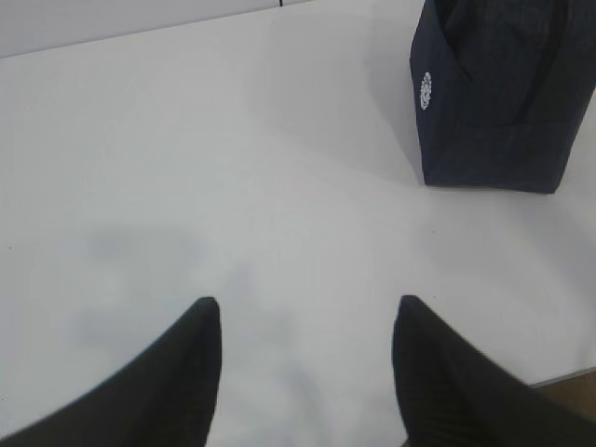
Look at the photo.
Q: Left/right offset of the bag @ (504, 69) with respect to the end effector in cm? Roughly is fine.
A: 15 centimetres to the right to line up with the bag @ (504, 69).
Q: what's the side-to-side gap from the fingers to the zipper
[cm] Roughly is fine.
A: Should be 17 centimetres to the right.
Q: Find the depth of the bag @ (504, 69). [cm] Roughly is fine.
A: It's 35 centimetres away.
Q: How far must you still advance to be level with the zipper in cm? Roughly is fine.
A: 24 centimetres in the pointing direction.
